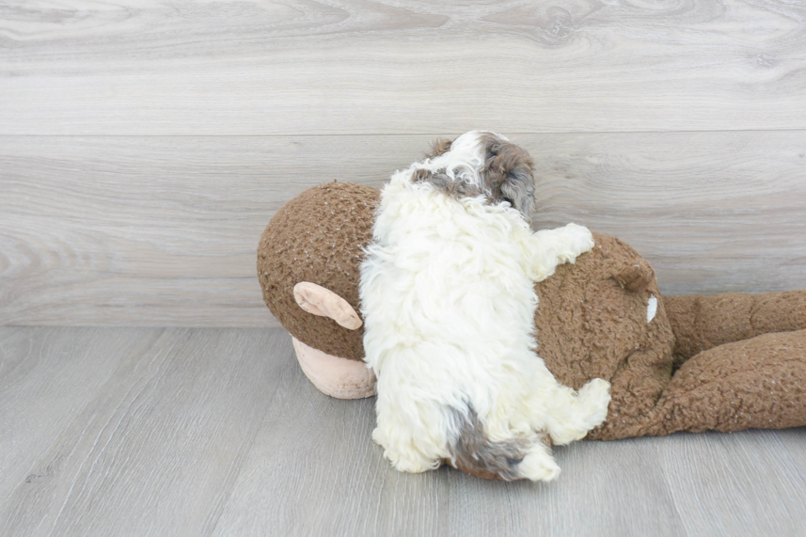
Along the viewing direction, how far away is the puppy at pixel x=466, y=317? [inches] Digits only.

23.7

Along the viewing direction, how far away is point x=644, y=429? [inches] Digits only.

25.2

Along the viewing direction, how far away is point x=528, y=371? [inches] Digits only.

24.3

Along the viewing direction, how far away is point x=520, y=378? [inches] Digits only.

24.0

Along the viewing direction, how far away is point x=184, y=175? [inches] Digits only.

31.4

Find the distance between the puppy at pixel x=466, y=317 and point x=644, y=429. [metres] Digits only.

0.177

